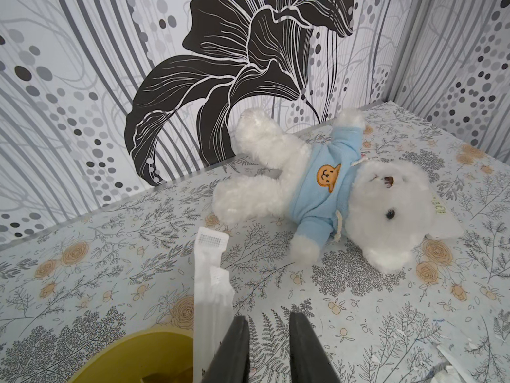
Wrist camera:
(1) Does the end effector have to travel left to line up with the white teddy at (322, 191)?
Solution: no
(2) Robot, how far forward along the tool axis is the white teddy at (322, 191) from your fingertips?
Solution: 22 cm
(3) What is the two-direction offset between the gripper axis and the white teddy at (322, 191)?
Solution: right: 8 cm, down: 4 cm
